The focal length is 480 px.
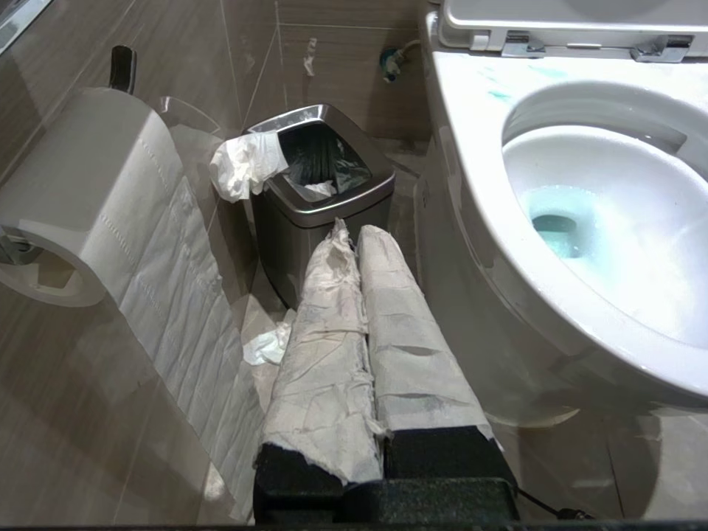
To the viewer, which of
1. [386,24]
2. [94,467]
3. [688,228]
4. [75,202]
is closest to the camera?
[75,202]

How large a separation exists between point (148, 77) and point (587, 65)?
54.5cm

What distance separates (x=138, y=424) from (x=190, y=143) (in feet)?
1.059

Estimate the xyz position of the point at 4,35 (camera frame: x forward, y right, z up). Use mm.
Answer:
(162, -127, 84)

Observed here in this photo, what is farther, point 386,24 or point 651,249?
point 386,24

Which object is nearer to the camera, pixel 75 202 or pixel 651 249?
pixel 75 202

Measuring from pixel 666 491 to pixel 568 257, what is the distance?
1.179 ft

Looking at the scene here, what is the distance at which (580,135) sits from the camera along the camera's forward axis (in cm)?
68.1

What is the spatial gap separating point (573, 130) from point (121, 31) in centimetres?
57.2

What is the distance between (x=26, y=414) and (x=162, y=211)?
0.575 ft

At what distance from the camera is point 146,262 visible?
253 millimetres

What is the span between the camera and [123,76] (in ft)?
0.842

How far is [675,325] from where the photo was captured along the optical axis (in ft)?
1.817

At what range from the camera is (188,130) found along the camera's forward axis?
0.546 metres

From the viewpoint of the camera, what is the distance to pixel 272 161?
26.26 inches

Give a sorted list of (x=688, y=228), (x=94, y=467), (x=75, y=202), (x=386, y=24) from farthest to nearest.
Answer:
1. (x=386, y=24)
2. (x=688, y=228)
3. (x=94, y=467)
4. (x=75, y=202)

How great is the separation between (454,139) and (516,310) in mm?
211

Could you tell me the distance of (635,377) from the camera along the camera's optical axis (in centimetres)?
39.4

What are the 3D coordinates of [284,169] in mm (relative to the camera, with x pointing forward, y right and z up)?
(671, -100, 134)

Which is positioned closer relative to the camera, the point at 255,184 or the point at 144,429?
the point at 144,429

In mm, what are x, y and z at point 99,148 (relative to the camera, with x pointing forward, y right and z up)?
(224, -125, 57)

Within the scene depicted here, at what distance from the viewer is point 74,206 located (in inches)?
8.00

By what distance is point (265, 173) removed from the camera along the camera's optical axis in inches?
26.35
